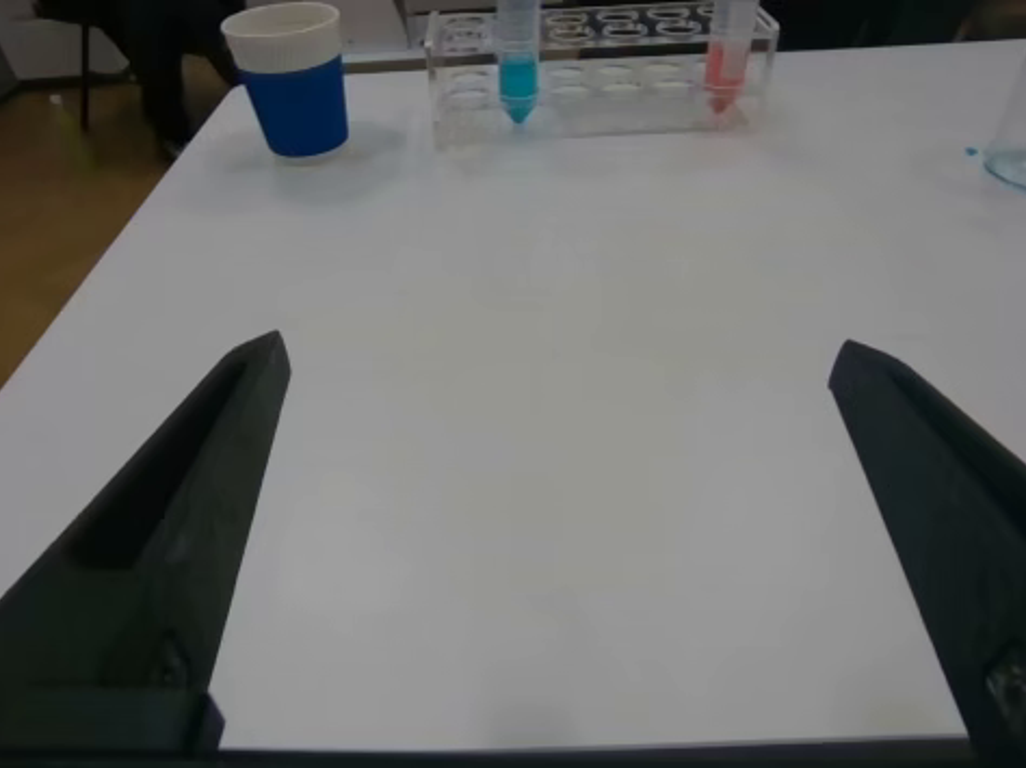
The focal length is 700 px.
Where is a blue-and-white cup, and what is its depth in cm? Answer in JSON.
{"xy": [291, 94], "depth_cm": 46.2}
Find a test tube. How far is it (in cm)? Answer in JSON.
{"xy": [518, 87], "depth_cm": 48.9}
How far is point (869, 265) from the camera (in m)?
0.38
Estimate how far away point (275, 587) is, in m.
0.25
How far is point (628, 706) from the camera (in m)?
0.21
